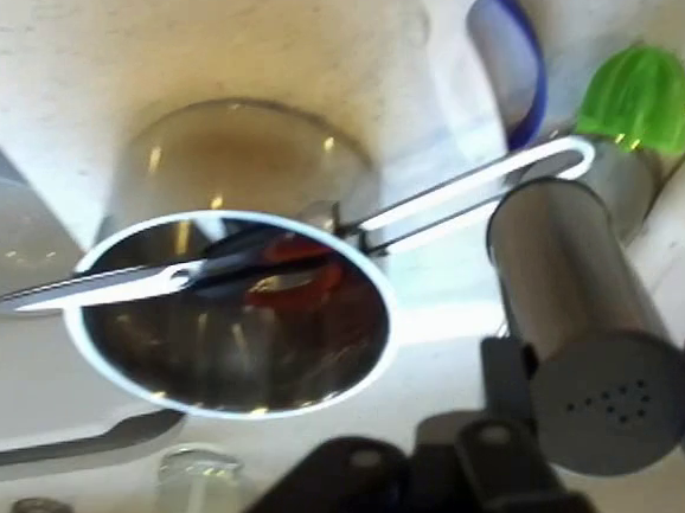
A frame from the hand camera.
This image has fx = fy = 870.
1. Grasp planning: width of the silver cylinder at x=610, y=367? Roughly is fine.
about 1 in
